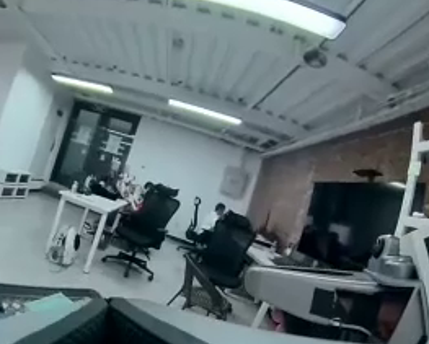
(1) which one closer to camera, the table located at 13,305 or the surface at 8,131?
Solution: the table located at 13,305
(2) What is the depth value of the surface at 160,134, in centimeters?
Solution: 514.9 cm
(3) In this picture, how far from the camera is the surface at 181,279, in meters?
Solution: 3.337 m
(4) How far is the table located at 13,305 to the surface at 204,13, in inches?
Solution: 108.1 in
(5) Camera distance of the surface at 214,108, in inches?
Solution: 172.9 in
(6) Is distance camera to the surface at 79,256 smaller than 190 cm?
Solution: no
